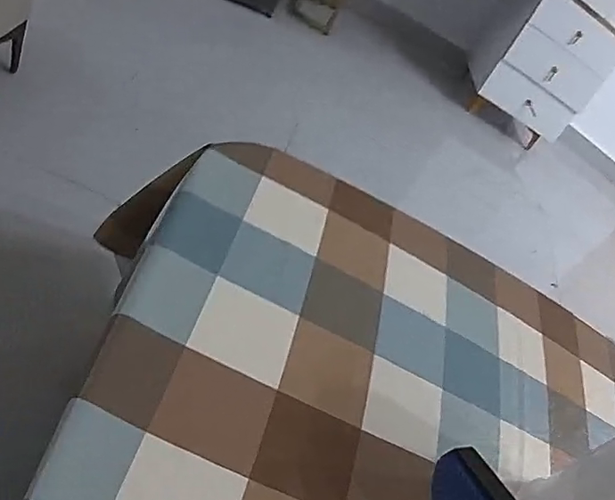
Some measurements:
Prompt: Give me the range from the camera to the surface at 600,411. Report lengths in cm. Tell me briefly.
Response: Depth: 49.8cm.

Prompt: Give me the range from the camera to the surface at 329,248. Report lengths in cm. Tell me briefly.
Response: Depth: 45.1cm.

Prompt: Give me the range from the camera to the surface at 245,301. Report lengths in cm. Tell me briefly.
Response: Depth: 37.3cm.

